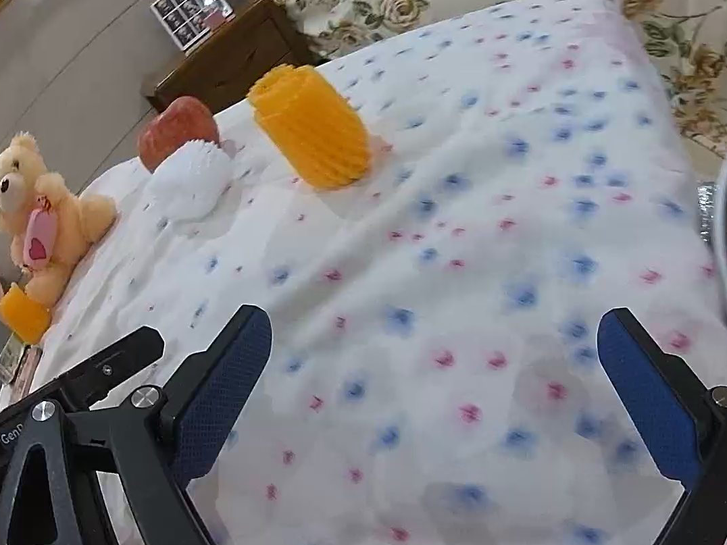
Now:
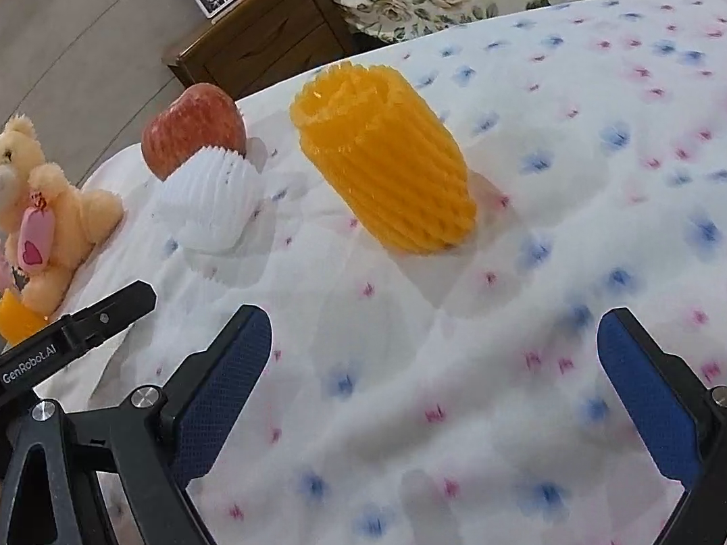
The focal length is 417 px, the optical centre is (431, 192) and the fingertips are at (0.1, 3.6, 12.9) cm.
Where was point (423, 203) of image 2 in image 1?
[332, 150]
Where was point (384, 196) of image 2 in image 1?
[305, 145]
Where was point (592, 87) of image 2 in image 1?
[463, 71]
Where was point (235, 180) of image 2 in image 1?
[212, 163]
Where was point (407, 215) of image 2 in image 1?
[322, 159]
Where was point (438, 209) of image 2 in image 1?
[342, 153]
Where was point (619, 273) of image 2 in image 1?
[454, 178]
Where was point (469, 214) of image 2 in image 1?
[364, 157]
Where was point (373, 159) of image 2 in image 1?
[298, 121]
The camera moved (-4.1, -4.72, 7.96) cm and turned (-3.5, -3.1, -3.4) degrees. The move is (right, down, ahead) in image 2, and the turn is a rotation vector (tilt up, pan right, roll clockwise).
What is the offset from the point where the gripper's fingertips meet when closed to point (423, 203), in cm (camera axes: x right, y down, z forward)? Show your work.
In image 1: (332, 150)
Lens distortion: small
Without the rotation = (332, 150) rotated by (3.5, 3.1, 3.4) degrees = (358, 120)
Parallax in y = 120 - 203 = -83 px
Pixels from centre = 120 - 192 = -72 px
Depth = (focal length * move down - pixels from centre * move ahead) / parallax = (417 * (-4.72) - (-72) * 7.96) / (-83) = (-1968.24 - (-573.12)) / (-83) = -1395.12 / (-83) = 16.8 cm
Right of the camera = (x - centre x) * depth / focal length = (423 - 431) * 16.8 / 417 = -0.3 cm
Down from the camera = (y - centre y) * depth / focal length = (203 - 192) * 16.8 / 417 = 0.4 cm
Offset = (right, down, depth) - fingertips = (-0.3, 0.4, 16.8) - (0.1, 3.6, 12.9) = (-0.4, -3.2, 3.9) cm
Between the fingers? no
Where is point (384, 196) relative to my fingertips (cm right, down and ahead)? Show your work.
In image 1: (305, 145)
Lens distortion: small
Without the rotation = (305, 145) rotated by (3.5, 3.1, 3.4) degrees = (332, 113)
Parallax in y = 113 - 196 = -83 px
Pixels from centre = 113 - 192 = -79 px
Depth = (focal length * move down - pixels from centre * move ahead) / parallax = (417 * (-4.72) - (-79) * 7.96) / (-83) = (-1968.24 - (-628.84)) / (-83) = -1339.4 / (-83) = 16.1 cm
Right of the camera = (x - centre x) * depth / focal length = (384 - 431) * 16.1 / 417 = -1.8 cm
Down from the camera = (y - centre y) * depth / focal length = (196 - 192) * 16.1 / 417 = 0.2 cm
Offset = (right, down, depth) - fingertips = (-1.8, 0.2, 16.1) - (0.1, 3.6, 12.9) = (-1.9, -3.4, 3.2) cm
Between the fingers? no
